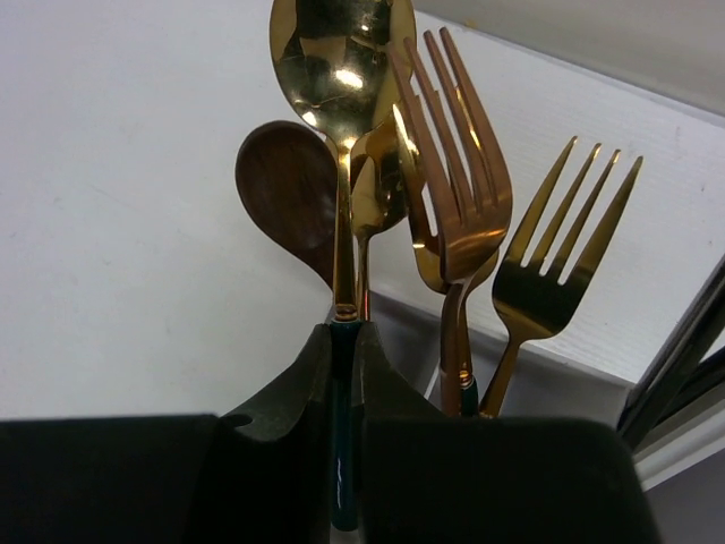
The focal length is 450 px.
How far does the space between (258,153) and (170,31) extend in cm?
21.4

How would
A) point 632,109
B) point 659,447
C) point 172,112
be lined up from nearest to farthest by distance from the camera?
1. point 659,447
2. point 632,109
3. point 172,112

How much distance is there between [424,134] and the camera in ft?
0.371

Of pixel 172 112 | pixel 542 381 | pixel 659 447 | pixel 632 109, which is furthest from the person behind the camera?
pixel 172 112

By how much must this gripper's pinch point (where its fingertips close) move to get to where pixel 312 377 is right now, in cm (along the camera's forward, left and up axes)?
(-5.3, 0.6, -0.3)

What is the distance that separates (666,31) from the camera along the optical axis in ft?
0.765

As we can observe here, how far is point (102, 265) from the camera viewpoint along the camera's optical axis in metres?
0.264

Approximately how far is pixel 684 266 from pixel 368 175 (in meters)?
0.201

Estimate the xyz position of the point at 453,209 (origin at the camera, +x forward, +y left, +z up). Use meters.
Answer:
(0.113, -0.022, 0.017)

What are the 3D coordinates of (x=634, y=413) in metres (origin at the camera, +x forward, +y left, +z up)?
(0.118, -0.072, -0.037)

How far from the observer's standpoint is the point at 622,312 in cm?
24.0

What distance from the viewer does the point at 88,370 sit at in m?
0.256

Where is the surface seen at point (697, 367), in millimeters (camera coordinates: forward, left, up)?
(101, -76, -21)

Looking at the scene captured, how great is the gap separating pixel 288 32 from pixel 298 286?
15.3cm

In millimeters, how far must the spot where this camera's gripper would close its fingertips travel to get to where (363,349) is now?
34

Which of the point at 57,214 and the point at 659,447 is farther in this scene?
the point at 57,214

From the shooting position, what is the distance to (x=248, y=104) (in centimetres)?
27.2

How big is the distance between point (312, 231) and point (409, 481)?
0.127 m

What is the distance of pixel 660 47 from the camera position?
9.62 inches

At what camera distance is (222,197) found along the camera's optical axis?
26.5cm

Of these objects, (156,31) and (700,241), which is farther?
(156,31)

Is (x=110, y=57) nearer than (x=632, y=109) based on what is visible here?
No

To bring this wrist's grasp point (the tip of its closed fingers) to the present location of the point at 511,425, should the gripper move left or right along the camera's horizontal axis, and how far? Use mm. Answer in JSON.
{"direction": "right", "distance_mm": 16}

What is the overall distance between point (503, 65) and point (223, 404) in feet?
0.834

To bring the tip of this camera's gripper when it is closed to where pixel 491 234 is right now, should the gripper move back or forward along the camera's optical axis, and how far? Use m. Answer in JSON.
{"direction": "back", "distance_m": 0.031}

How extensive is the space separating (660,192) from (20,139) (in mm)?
386

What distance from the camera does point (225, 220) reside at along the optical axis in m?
0.263
